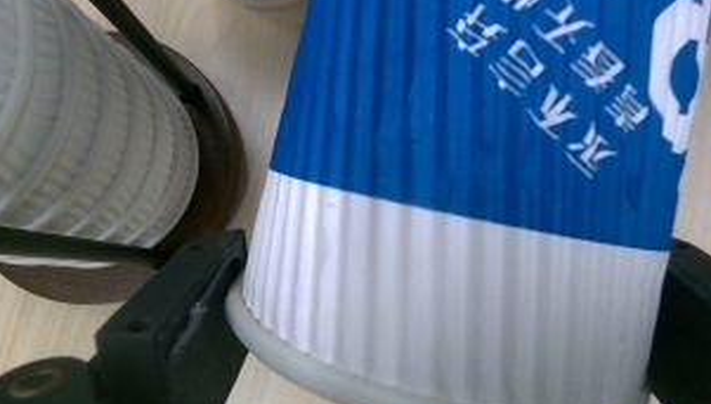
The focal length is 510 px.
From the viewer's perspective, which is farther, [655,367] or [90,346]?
[90,346]

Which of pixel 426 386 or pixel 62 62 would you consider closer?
pixel 426 386

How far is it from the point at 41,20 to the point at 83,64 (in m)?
0.015

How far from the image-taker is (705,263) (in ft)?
0.263

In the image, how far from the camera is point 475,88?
0.197 ft

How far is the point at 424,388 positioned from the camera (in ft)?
0.204

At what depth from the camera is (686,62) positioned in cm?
6.2

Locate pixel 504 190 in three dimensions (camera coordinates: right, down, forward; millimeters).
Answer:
(18, -1, 61)

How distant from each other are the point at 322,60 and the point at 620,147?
0.128 feet

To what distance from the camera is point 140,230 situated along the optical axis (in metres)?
0.177

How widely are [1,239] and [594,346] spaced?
0.122 metres

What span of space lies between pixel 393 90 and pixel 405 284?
0.077ft

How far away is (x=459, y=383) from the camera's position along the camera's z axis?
62 mm

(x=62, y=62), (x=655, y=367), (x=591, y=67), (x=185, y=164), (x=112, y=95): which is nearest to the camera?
(x=591, y=67)

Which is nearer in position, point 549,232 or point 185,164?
point 549,232

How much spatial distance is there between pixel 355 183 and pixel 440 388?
0.028m

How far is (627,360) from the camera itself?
0.067 metres

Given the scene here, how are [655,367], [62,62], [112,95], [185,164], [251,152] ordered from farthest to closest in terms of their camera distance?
[251,152] > [185,164] > [112,95] > [62,62] > [655,367]

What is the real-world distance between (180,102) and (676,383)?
179mm

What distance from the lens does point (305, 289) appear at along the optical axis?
0.067m

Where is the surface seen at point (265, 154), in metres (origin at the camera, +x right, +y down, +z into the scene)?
(-0.036, -0.019, 0.212)

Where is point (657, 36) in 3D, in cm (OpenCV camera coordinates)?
(3.6, -2.0, 6.0)

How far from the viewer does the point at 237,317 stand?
7.7cm
